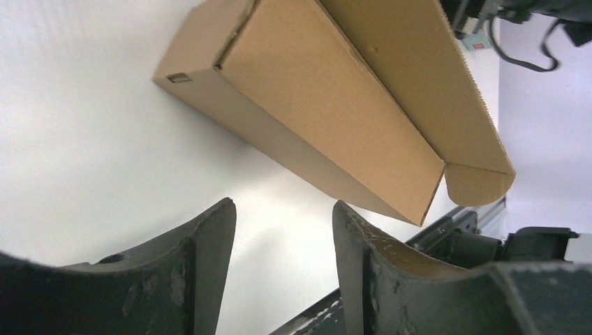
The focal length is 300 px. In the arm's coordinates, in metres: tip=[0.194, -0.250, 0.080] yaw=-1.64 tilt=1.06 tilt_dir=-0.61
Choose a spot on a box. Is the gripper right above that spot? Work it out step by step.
Box: at (264, 64)
Spot straight below the gripper: (211, 191)
Error right in the picture ≈ -0.026 m (measured in the arm's xy plane; from this camera angle, the point appears right of the landing spot)
Error up in the picture ≈ 0.059 m
Picture right, in the arm's axes = (cos(yaw), sin(yaw)) = (cos(-1.64), sin(-1.64)) = (-0.069, -0.998)
Picture up, in the arm's axes = (-sin(yaw), cos(yaw)) = (0.998, -0.069)
Move = error right · picture right + error up · picture up = -0.026 · (-0.069, -0.998) + 0.059 · (0.998, -0.069) = (0.061, 0.022) m
Goal = tip + move = (0.194, -0.250) + (0.061, 0.022) = (0.255, -0.228) m
Length of the move = √(0.061² + 0.022²) = 0.065 m
Lined up (within 0.02 m)? 0.065 ≥ 0.02, so no
